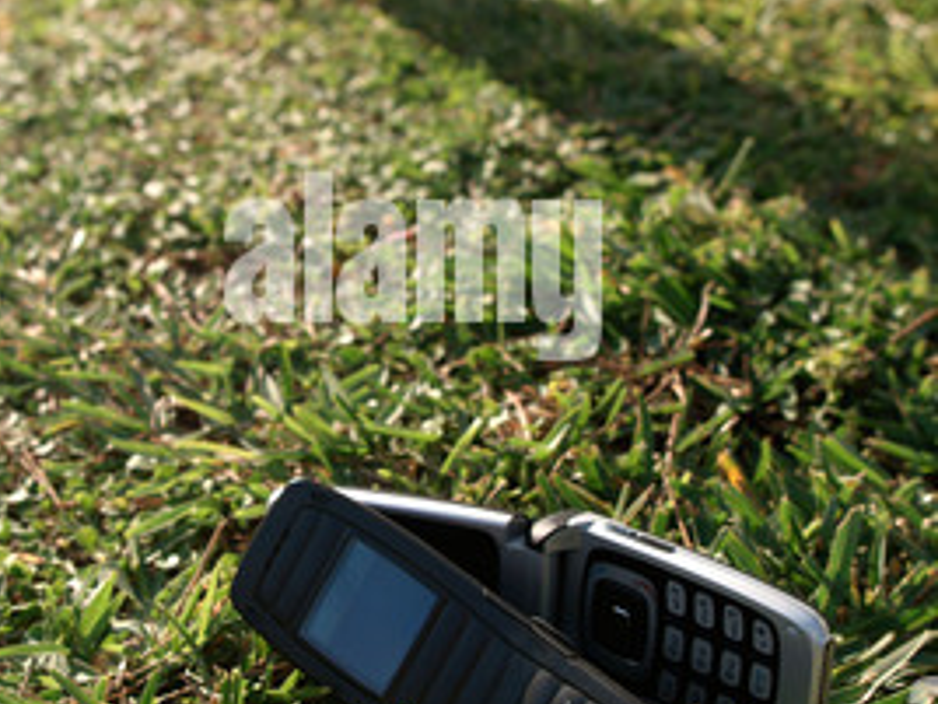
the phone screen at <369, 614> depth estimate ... 55.4 cm
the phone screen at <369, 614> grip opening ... 3.0 cm
